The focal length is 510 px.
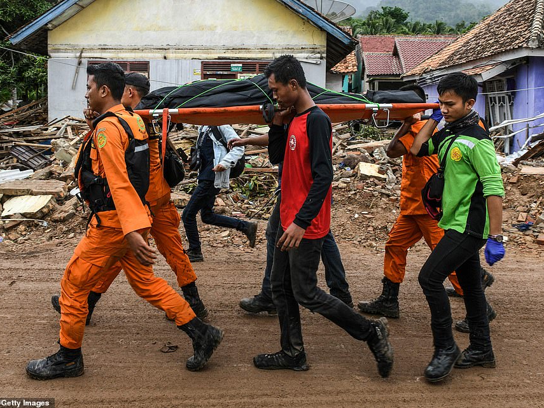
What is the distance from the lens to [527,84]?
14.6 metres

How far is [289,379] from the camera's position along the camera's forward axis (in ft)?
11.7

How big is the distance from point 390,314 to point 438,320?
1.15m

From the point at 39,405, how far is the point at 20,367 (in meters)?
0.59

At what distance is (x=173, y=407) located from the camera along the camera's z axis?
320 cm

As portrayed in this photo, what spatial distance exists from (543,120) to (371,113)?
1194 centimetres

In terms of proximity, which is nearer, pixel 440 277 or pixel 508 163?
pixel 440 277

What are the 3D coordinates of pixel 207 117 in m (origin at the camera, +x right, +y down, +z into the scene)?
(-0.52, -0.70, 4.11)

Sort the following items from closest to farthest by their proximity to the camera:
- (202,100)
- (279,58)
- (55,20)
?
(279,58), (202,100), (55,20)

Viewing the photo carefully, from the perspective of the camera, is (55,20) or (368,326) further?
(55,20)

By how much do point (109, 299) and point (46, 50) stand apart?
14.1 m

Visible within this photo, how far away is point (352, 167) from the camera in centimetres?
1012

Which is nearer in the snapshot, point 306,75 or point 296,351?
point 296,351

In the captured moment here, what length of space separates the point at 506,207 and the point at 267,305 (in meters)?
5.62

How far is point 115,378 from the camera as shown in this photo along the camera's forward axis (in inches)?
140

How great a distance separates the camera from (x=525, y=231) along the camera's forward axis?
7.64m

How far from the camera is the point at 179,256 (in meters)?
4.54

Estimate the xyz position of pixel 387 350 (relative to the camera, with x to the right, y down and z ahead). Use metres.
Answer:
(0.80, 1.01, 3.49)

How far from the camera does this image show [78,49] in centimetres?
1549

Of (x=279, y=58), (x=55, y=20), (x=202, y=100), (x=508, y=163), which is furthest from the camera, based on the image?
(x=55, y=20)

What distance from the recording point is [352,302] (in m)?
4.94

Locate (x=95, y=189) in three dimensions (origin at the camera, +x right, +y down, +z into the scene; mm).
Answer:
(-1172, -93, 3384)

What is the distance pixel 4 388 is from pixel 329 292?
295 centimetres
